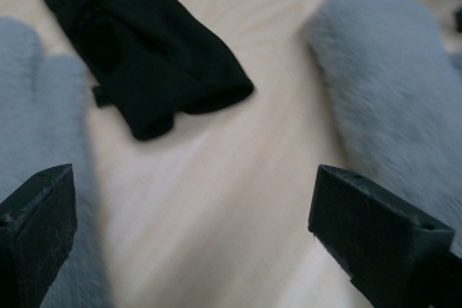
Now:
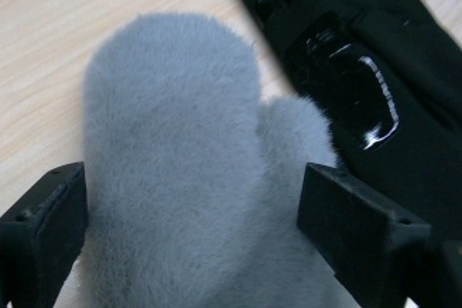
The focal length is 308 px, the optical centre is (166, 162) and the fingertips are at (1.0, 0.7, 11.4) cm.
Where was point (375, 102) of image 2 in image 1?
[114, 48]
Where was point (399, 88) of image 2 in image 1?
[127, 37]
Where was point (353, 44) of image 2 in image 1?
[103, 16]
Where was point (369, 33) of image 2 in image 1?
[114, 7]
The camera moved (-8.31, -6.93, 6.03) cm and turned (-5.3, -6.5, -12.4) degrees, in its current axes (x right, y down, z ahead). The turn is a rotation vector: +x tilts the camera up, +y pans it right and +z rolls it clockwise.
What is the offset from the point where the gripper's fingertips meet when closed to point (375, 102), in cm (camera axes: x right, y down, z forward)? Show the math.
Same point in image 1: (114, 48)
Lens distortion: small
With the camera's turn undone = (114, 48) rotated by (5.3, 6.5, 12.4) degrees = (177, 11)
Disparity in x = 177 - 375 = -198 px
Pixels from centre = 177 - 166 = 11 px
Depth = (focal length * move right - pixels from centre * move ahead) / disparity = (308 * (-8.31) - 11 * 6.03) / (-198) = (-2559.48 - 66.33) / (-198) = -2625.81 / (-198) = 13.3 cm
Right of the camera = (x - centre x) * depth / focal length = (375 - 166) * 13.3 / 308 = 9.0 cm
Down from the camera = (y - centre y) * depth / focal length = (102 - 162) * 13.3 / 308 = -2.6 cm
Offset = (right, down, depth) - fingertips = (9.0, -2.6, 13.3) - (1.0, 0.7, 11.4) = (8.0, -3.3, 1.9) cm
Is that point where the fingertips would close? no
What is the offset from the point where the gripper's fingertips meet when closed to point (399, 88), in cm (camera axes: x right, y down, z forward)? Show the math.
Same point in image 1: (127, 37)
Lens distortion: small
With the camera's turn undone = (127, 37) rotated by (5.3, 6.5, 12.4) degrees = (193, 1)
Disparity in x = 193 - 399 = -206 px
Pixels from centre = 193 - 166 = 27 px
Depth = (focal length * move right - pixels from centre * move ahead) / disparity = (308 * (-8.31) - 27 * 6.03) / (-206) = (-2559.48 - 162.81) / (-206) = -2722.29 / (-206) = 13.2 cm
Right of the camera = (x - centre x) * depth / focal length = (399 - 166) * 13.2 / 308 = 10.0 cm
Down from the camera = (y - centre y) * depth / focal length = (88 - 162) * 13.2 / 308 = -3.2 cm
Offset = (right, down, depth) - fingertips = (10.0, -3.2, 13.2) - (1.0, 0.7, 11.4) = (9.0, -3.9, 1.8) cm
Is that point where the fingertips would close? no
